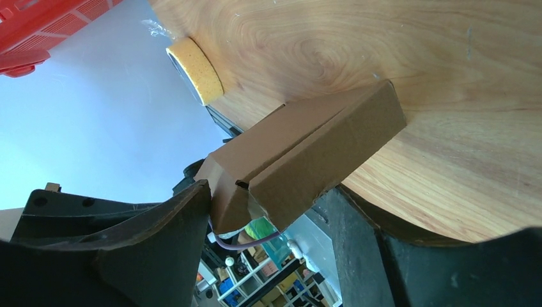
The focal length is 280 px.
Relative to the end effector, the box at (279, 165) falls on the right.
